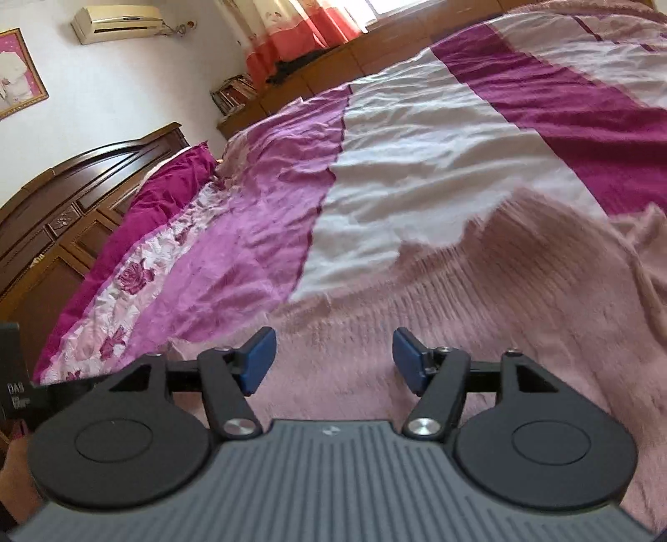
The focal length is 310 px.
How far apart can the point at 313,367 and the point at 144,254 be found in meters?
0.788

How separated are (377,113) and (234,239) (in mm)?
396

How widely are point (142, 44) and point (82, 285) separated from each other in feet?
7.222

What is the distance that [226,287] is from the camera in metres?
0.430

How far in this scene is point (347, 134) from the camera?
2.107 feet

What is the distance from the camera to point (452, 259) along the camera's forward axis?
204 mm

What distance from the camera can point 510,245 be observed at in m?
0.166

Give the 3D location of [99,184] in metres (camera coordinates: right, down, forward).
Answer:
(-1.157, -0.375, 1.189)

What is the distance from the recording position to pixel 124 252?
0.772 m

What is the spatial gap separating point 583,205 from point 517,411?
0.208 m

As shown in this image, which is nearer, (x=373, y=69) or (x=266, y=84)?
(x=373, y=69)

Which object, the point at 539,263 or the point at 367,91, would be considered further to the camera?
the point at 367,91

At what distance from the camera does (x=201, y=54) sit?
2.211 meters

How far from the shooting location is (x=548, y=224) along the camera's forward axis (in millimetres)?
149

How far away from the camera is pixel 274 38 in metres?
1.923

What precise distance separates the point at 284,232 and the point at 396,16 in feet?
7.373

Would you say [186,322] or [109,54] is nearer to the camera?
[186,322]

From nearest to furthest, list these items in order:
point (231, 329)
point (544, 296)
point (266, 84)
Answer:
point (544, 296) < point (231, 329) < point (266, 84)

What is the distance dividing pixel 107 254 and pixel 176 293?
44.0 centimetres

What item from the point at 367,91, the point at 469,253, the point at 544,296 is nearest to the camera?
the point at 544,296

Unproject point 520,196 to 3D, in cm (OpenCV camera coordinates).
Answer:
(11.6, -3.9, 16.5)

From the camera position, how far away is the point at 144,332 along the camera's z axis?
1.556 ft

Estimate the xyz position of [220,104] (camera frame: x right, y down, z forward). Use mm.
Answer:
(-987, -1363, 2362)
